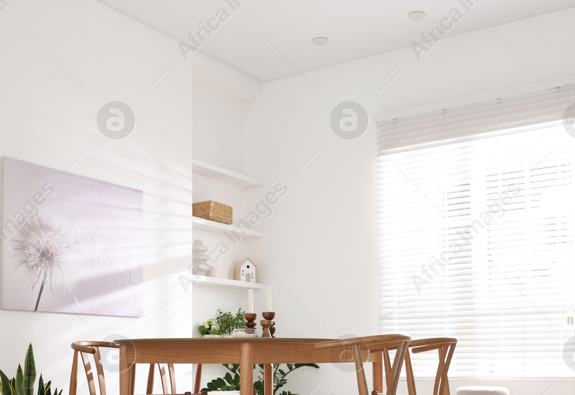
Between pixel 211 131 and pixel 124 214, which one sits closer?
pixel 124 214

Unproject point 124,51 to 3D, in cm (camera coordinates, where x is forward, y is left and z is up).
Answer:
(594, 125, 112)

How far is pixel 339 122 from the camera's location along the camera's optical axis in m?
7.13

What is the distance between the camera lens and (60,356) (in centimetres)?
503

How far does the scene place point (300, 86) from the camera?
24.4ft

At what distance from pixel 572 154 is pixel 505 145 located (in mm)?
511

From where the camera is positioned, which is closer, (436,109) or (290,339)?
(290,339)

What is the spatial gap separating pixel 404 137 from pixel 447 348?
322 centimetres

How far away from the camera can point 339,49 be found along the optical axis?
6.90 meters

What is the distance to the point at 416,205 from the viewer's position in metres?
6.61

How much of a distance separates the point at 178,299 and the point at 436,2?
305 cm

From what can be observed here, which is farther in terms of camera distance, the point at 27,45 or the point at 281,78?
the point at 281,78

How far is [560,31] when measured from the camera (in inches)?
244

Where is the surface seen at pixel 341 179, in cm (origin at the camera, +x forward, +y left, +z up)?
(705, -48, 16)

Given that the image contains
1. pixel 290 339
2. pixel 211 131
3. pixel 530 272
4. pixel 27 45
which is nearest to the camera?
pixel 290 339

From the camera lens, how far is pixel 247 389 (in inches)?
124

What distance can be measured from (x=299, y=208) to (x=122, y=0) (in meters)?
2.54

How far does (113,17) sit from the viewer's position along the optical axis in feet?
19.3

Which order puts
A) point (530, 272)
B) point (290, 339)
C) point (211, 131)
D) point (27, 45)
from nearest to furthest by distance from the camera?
point (290, 339), point (27, 45), point (530, 272), point (211, 131)

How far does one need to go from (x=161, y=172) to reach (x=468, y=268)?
258 centimetres

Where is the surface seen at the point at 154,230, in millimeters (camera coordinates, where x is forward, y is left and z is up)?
(5964, 1037, -256)

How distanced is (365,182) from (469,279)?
128 cm

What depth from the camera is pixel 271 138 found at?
7.53 meters
